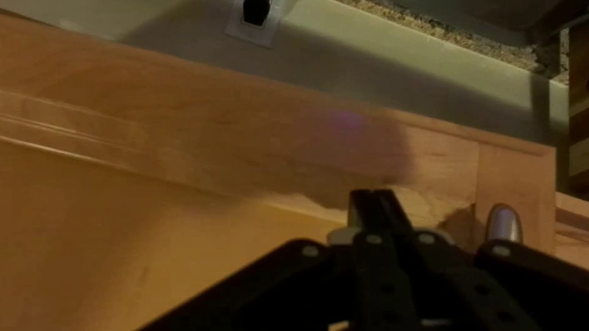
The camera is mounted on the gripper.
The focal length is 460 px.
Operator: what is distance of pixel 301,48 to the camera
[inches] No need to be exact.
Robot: About 26 in.
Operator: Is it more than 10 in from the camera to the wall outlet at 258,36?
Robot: Yes.
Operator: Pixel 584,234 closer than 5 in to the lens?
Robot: No.
